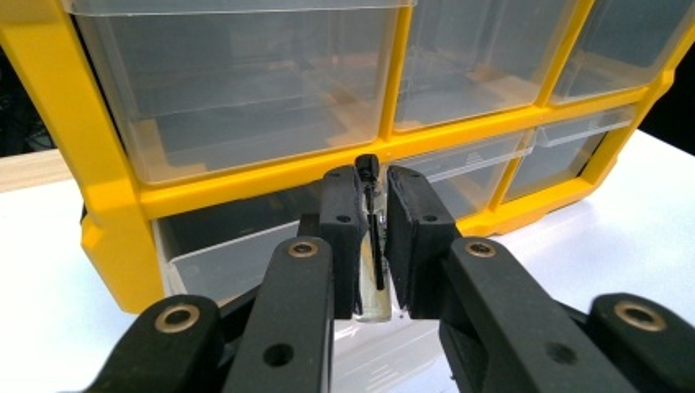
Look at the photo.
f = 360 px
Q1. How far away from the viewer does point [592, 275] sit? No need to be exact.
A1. ~0.28 m

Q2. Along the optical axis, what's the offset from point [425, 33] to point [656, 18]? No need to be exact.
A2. ~0.07 m

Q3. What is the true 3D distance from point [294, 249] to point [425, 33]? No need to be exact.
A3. ~0.13 m

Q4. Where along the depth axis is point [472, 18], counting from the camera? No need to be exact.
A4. ~0.17 m

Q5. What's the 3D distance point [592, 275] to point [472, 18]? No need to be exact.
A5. ~0.23 m

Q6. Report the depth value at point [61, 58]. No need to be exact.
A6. ~0.10 m

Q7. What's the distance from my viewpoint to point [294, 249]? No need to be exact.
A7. ~0.07 m

